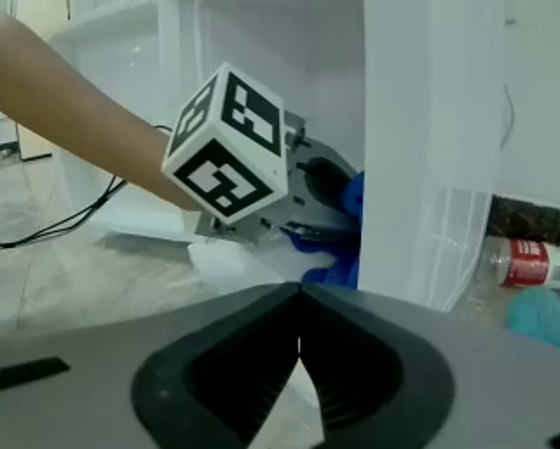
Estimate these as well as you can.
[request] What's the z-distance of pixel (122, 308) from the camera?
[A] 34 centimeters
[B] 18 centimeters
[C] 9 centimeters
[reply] A
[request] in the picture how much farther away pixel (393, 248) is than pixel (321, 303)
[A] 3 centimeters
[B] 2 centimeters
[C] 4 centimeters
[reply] C
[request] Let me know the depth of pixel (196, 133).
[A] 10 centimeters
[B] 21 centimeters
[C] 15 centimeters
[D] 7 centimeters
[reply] C
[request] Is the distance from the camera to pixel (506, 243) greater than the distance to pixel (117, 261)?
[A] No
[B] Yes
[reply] A
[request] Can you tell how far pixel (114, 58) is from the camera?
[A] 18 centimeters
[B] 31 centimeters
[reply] B
